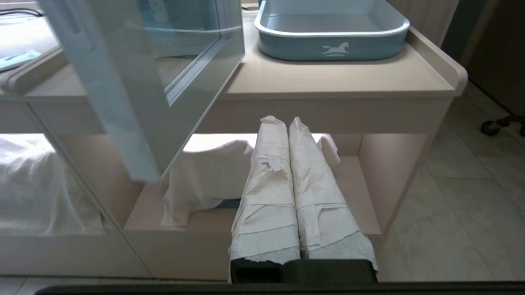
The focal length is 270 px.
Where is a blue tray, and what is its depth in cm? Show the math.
Position in the image: (332, 39)
Opposite edges: (257, 30), (407, 30)
Apparent size = 407 − 257 = 150 px
Actual size ≈ 31.5 cm
Depth = focal length × actual size ÷ apparent size = 270 × 31.5 ÷ 150 = 56.7 cm
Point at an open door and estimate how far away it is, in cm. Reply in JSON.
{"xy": [106, 82], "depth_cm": 22.5}
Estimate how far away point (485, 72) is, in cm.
205.5
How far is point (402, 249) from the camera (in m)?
1.188
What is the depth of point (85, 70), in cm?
22.0
